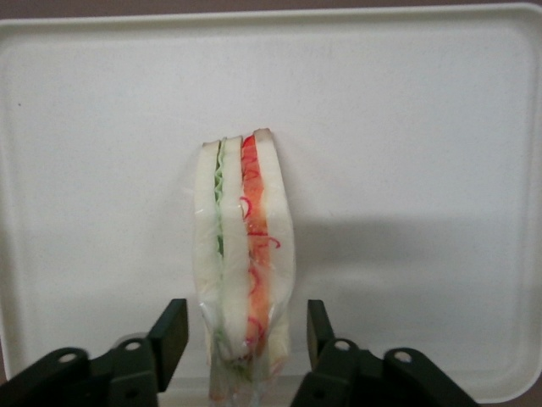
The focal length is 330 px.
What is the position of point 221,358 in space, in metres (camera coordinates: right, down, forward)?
(-0.022, 0.063, 0.138)

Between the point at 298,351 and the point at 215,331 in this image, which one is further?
the point at 298,351

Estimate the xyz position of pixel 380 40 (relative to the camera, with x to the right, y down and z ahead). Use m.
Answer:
(0.070, -0.109, 0.212)

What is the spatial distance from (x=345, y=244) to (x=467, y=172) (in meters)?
0.10

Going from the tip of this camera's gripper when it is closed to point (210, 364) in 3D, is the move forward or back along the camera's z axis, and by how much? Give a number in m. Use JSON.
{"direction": "back", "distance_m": 0.020}

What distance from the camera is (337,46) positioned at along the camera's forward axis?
0.21m

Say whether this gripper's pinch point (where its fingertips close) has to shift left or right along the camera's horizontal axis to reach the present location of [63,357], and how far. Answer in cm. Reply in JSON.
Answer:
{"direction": "left", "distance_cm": 5.4}

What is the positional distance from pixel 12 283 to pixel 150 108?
0.16 m

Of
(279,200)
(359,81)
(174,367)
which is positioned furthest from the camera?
(359,81)

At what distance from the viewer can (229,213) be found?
170mm

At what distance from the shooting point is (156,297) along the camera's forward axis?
234mm

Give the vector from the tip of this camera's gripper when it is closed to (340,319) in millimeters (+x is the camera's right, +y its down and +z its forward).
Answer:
(60, 28, 73)

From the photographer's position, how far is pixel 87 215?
0.23 m

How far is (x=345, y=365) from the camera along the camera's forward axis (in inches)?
4.04

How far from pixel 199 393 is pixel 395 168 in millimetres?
216

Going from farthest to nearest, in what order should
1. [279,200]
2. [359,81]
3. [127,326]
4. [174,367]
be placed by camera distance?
[127,326], [359,81], [279,200], [174,367]

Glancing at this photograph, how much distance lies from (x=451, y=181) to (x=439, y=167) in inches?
0.54

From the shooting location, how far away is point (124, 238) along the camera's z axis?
229mm

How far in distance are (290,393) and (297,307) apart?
0.222 ft

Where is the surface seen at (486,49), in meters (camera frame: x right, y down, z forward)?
(0.139, -0.103, 0.213)

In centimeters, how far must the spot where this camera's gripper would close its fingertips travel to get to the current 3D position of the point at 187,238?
8.7

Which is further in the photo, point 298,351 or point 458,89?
point 298,351

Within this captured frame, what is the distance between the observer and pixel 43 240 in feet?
0.75

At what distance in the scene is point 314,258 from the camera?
0.756 feet

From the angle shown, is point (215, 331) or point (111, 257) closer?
point (215, 331)

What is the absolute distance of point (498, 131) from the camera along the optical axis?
22.0cm

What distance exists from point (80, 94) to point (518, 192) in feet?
1.00
